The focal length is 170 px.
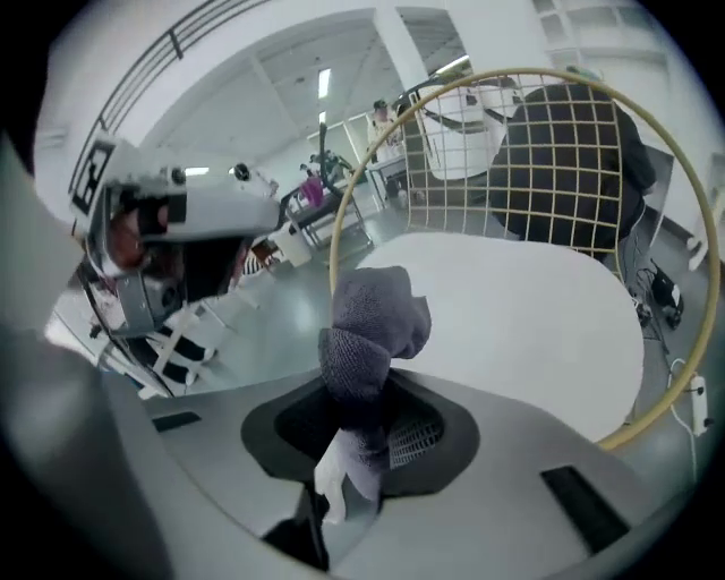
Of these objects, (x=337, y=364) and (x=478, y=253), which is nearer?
(x=337, y=364)

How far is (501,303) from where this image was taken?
7.49 inches

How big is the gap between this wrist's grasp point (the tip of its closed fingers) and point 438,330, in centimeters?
13.6

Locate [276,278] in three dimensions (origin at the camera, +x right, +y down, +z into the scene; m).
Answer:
(-0.967, -0.063, 1.756)

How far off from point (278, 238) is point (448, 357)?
5.650 ft

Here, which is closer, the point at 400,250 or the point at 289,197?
the point at 400,250

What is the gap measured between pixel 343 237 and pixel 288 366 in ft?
4.414

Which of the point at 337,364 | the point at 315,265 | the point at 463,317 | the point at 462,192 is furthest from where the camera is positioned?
the point at 315,265

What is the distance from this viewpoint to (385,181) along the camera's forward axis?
6.389 ft

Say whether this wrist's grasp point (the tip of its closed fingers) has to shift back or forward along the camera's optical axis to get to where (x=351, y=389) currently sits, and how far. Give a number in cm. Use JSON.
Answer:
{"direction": "back", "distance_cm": 3.0}

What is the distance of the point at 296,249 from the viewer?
64.17 inches

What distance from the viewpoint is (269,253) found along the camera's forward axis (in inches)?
82.62

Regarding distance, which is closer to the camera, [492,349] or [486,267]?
[492,349]

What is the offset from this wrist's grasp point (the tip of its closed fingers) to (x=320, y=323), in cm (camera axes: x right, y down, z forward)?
(-26.1, 18.0, 87.3)

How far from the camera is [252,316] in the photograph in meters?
1.373

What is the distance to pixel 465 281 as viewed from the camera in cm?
23.4

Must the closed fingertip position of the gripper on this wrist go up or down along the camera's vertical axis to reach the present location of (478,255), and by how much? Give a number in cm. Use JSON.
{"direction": "up", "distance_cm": 10.1}

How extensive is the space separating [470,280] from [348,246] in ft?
4.619

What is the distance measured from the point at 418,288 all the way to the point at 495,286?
0.112 metres

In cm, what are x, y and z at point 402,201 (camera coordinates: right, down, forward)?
(39.3, -87.5, 169.2)

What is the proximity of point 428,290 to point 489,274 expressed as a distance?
3.84 inches

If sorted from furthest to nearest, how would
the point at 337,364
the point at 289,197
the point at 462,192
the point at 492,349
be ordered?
the point at 462,192, the point at 289,197, the point at 492,349, the point at 337,364

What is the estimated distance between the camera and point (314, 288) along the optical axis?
1.283 m

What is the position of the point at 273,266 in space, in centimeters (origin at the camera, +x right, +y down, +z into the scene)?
(-120.6, -22.5, 209.4)

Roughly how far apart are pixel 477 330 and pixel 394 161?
2246 mm

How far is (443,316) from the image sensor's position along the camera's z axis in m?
0.211

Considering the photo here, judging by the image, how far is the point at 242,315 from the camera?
1.473 metres
